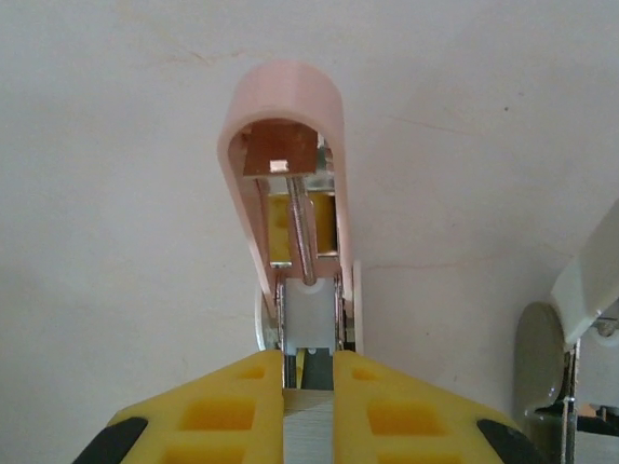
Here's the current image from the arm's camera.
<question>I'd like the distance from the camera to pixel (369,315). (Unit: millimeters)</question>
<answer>Roughly 128 mm from the viewpoint.</answer>
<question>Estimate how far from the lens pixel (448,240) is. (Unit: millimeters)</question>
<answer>128 mm from the camera.</answer>
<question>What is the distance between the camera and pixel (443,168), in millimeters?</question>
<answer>Looks like 132 mm.</answer>
